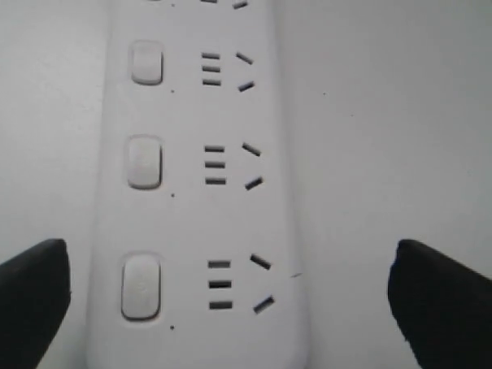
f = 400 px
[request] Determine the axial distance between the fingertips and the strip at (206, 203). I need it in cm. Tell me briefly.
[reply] The approach depth from the fingertips to the strip at (206, 203) is about 2.6 cm.
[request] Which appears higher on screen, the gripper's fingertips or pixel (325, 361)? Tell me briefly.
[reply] In the frame, the gripper's fingertips appear higher than pixel (325, 361).
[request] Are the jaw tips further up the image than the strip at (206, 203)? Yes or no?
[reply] No.
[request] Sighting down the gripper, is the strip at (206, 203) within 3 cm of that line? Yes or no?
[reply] yes
